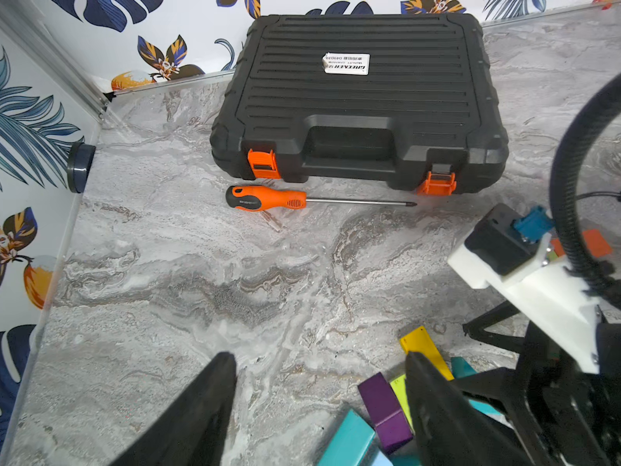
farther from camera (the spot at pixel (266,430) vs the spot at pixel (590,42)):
the spot at pixel (590,42)
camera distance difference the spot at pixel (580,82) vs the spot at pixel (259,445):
121 mm
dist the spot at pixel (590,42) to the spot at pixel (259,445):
764 mm
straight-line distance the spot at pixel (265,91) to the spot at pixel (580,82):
502 mm
